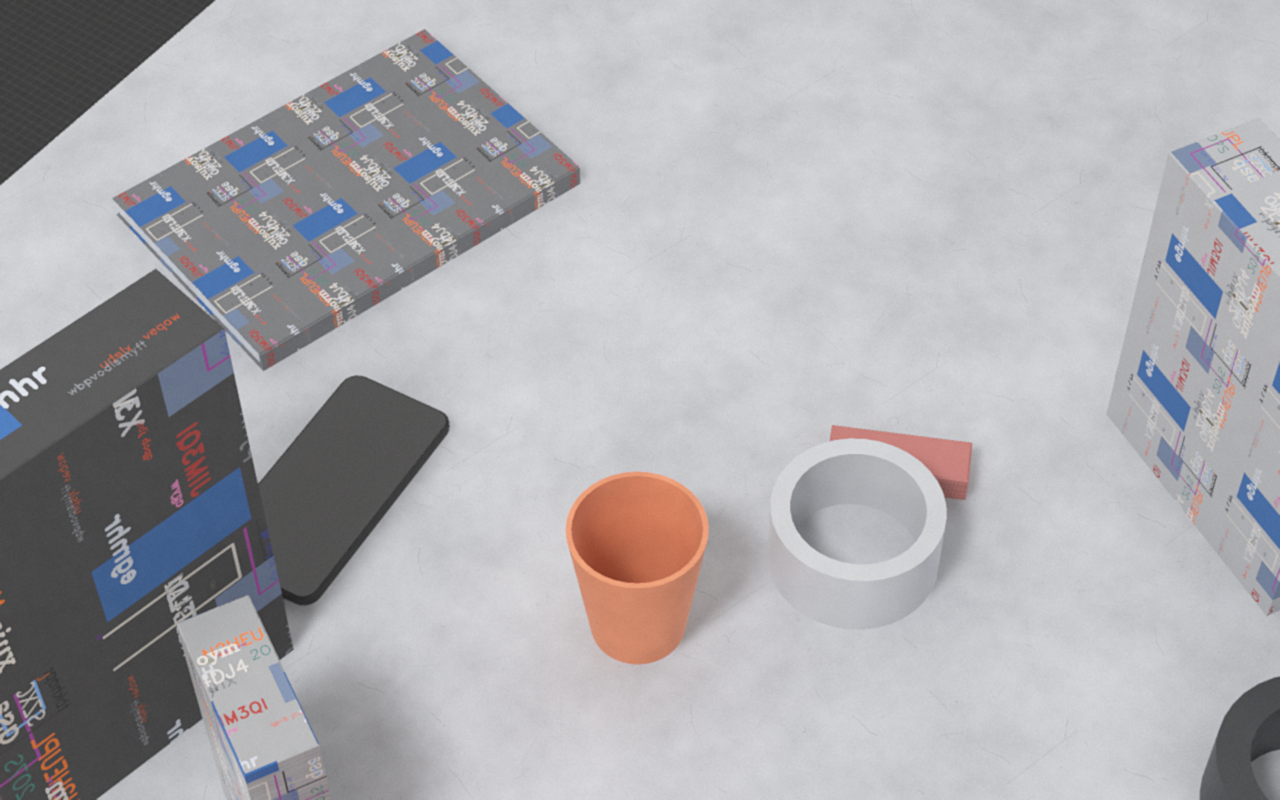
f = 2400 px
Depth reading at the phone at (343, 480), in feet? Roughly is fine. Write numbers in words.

Five feet

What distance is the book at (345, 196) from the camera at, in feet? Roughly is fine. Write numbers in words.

Five feet

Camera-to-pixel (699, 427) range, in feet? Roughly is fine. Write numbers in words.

Five feet

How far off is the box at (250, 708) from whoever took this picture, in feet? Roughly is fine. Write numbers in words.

Four feet

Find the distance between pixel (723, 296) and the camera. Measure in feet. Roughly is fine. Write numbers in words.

Five feet

